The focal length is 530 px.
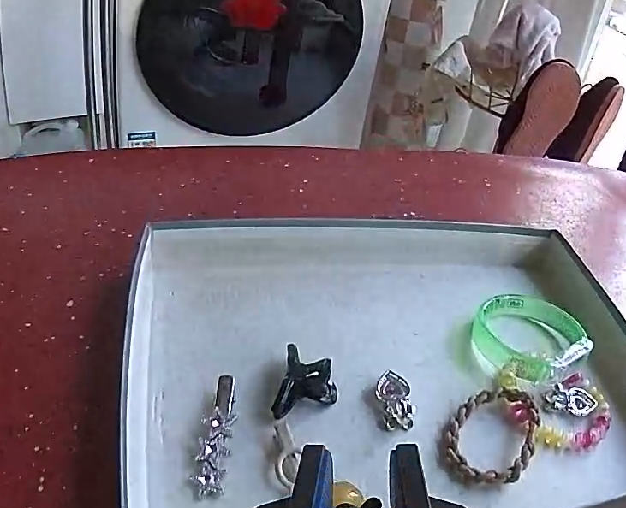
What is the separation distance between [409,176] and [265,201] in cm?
14.0

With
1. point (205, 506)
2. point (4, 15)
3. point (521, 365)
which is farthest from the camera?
point (4, 15)

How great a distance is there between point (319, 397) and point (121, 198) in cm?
23.4

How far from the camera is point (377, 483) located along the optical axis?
0.732 feet

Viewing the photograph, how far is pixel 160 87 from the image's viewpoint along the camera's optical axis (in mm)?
1103

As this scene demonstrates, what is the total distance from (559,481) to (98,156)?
0.43 metres

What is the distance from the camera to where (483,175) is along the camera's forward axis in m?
0.49

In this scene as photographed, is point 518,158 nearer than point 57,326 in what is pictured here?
No

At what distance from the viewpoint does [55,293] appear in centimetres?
30.2

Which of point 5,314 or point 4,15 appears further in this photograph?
point 4,15

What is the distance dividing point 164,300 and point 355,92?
1.05 m

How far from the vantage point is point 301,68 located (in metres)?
1.15

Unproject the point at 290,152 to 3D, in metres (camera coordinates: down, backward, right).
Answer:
(-0.092, -0.473, -0.021)

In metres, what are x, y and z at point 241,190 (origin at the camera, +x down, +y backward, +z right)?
(-0.051, -0.415, -0.056)

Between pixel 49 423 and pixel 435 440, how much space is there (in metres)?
0.20

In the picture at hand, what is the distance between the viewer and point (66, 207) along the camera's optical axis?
1.225 feet

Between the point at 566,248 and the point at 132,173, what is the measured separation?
1.125 feet

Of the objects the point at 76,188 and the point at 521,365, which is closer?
the point at 521,365

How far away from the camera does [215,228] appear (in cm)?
31.5

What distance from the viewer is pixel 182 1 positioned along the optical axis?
3.248 feet

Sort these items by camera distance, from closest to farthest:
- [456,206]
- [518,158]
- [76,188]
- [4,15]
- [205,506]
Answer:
[205,506]
[76,188]
[456,206]
[518,158]
[4,15]

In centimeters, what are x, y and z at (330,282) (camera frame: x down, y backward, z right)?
(1.8, -32.9, 1.1)

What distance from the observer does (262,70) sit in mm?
1133
